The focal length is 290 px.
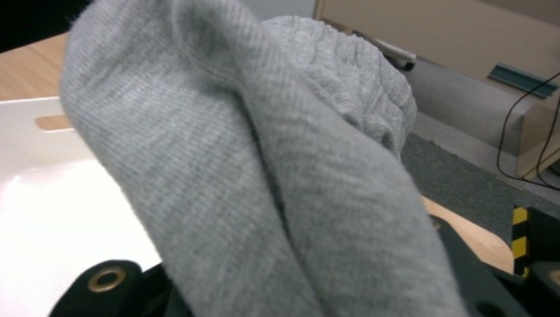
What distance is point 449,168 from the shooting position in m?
1.268

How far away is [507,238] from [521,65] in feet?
2.134

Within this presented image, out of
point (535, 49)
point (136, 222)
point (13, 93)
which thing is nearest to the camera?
point (136, 222)

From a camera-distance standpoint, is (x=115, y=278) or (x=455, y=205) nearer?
(x=115, y=278)

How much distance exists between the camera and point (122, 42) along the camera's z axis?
7.0cm

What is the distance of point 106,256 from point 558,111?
1576 mm

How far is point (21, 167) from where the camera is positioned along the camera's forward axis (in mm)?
336

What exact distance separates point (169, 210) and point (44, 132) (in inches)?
13.85

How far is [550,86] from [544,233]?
0.542 meters

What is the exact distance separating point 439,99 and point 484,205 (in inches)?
27.29

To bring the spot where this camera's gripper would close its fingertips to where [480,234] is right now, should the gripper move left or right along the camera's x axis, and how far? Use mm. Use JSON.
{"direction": "right", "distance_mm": 244}

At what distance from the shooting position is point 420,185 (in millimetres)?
1184

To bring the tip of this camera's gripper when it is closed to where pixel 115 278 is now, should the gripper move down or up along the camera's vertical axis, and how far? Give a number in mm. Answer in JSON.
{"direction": "down", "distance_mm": 22}

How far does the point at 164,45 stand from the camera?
2.77 inches

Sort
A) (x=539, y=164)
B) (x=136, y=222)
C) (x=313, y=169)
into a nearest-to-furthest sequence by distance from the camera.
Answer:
(x=313, y=169), (x=136, y=222), (x=539, y=164)

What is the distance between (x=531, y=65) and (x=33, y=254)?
1.460 meters

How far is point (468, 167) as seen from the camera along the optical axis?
129.1 centimetres

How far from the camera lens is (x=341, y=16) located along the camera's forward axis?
53.57 inches

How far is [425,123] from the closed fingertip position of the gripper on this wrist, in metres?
1.544

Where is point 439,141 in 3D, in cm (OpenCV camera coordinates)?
(77.2, -7.8, 137.8)

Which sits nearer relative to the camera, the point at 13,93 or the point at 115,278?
the point at 115,278

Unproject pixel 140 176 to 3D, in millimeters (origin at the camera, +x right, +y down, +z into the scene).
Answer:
(-31, 4, 64)

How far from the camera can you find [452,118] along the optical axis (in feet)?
4.969

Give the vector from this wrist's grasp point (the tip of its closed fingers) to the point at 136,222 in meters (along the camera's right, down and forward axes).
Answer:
(-0.166, 0.064, 0.202)

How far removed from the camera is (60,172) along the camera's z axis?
34.3 centimetres

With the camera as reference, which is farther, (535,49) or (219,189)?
(535,49)

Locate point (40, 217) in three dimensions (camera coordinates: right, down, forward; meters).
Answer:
(-0.256, 0.063, 0.305)
